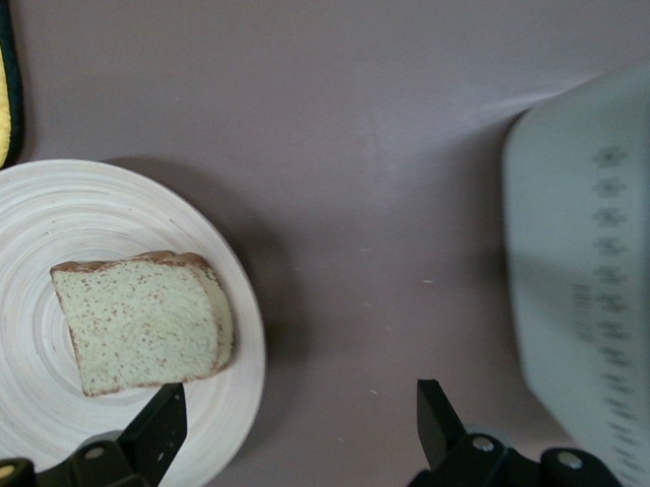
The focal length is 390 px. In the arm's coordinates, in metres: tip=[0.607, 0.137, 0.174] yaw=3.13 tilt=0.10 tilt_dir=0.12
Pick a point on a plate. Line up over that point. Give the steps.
Plate: pixel (66, 210)
Going straight down, the gripper lands at: (332, 288)
Gap right in the picture ≈ -0.211 m
Gap up in the picture ≈ 0.070 m
Picture right, in the arm's axes = (cos(yaw), sin(yaw)) = (cos(3.13), sin(3.13)) = (-1.000, 0.012)
Picture up, in the arm's axes = (-sin(yaw), cos(yaw)) = (-0.012, -1.000)
Move = gap right * picture right + gap up * picture up = -0.211 * (-1.000, 0.012) + 0.070 * (-0.012, -1.000) = (0.210, -0.073) m
New position = tip + move = (0.607, 0.137) + (0.210, -0.073) = (0.817, 0.064) m
Length of the move = sqrt(0.210^2 + (-0.073)^2) = 0.222 m
Lined up to begin with (within 0.02 m)? 0.222 >= 0.02, so no
